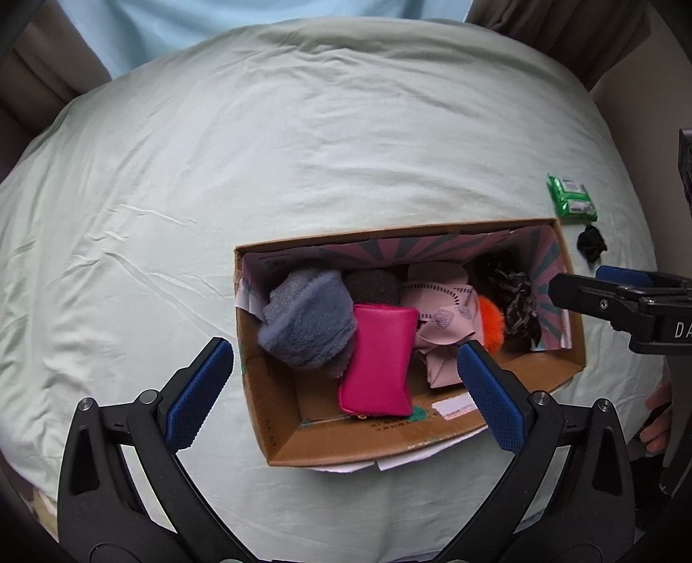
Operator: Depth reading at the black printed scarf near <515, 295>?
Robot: 9.5 inches
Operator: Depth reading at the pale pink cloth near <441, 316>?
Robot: 8.1 inches
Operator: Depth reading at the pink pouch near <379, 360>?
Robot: 8.0 inches
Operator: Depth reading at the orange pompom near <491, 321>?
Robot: 8.8 inches
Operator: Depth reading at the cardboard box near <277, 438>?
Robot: 6.8 inches
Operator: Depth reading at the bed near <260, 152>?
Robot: 12.1 inches
